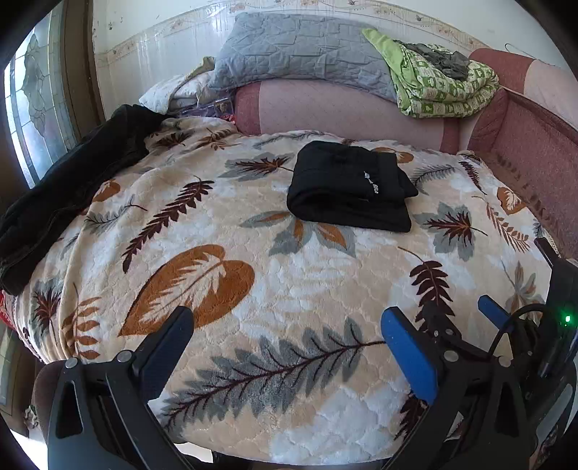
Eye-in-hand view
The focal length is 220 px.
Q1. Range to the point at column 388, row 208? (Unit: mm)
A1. 300 mm

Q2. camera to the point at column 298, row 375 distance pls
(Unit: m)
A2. 0.163 m

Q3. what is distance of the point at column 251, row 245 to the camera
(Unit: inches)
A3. 10.7 in

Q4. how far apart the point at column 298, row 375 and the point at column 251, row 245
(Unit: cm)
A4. 16.3 cm

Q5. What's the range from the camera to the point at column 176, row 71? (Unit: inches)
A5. 28.1 in

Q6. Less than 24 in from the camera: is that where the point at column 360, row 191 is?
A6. yes

